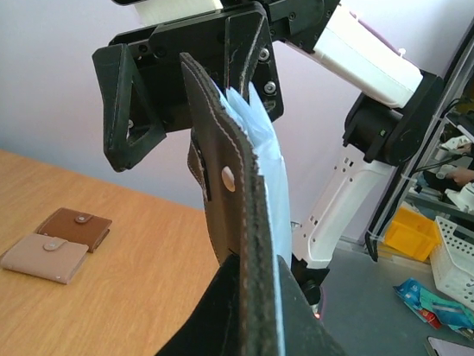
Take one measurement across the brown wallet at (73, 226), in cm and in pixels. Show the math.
True size ≈ 11.0 cm
Opposite edges: (48, 217), (104, 237)
Size in pixels = √((104 - 48)² + (237 - 217)²) = 59 px
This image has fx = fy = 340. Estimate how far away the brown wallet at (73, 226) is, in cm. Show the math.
Depth = focal length × true size / size in pixels = 340 × 11.0 / 59 = 63.4 cm
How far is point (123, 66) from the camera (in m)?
0.18
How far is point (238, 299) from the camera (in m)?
0.07
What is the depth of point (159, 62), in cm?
20.7
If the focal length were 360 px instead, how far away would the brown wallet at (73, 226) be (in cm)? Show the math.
Depth = focal length × true size / size in pixels = 360 × 11.0 / 59 = 67.1 cm
